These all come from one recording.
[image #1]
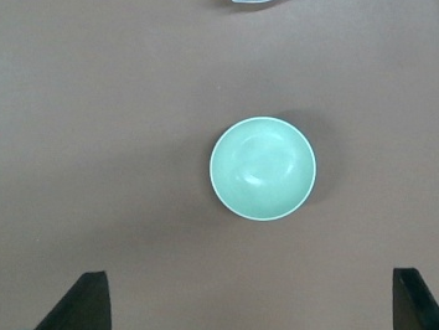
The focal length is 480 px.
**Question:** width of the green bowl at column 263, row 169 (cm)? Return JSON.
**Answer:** {"result_cm": 13.9}

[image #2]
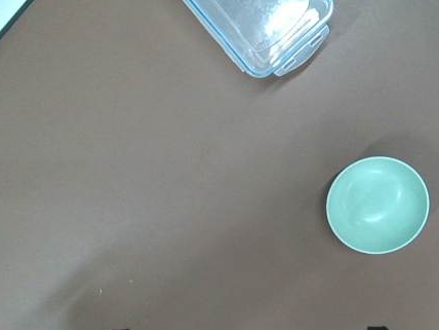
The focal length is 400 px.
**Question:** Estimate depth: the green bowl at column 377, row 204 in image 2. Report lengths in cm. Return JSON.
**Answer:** {"result_cm": 56.0}

